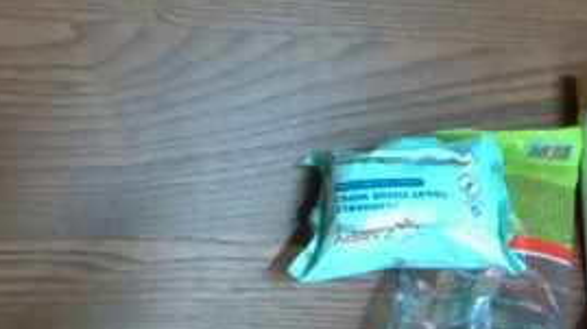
distance camera the spot at pixel (437, 138)
(Unit: inches)
17.0
Please tell me the depth of the spot at pixel (97, 245) as seen from the camera. (Unit: inches)
15.5
Camera-to-spot at pixel (273, 251) range, in inches?
16.6
How far do you reckon the spot at pixel (437, 197) is from the spot at pixel (437, 138), in inches?
2.1
Distance of the spot at pixel (195, 38) from the lens, in inches?
16.4
Guess how far the spot at pixel (81, 66) is from the lens. (Unit: inches)
15.7
What distance is the spot at pixel (245, 110) from the camera at, in inches?
16.7
Using depth, how far is the spot at pixel (273, 251) from the spot at pixel (195, 38), in inches?
5.3
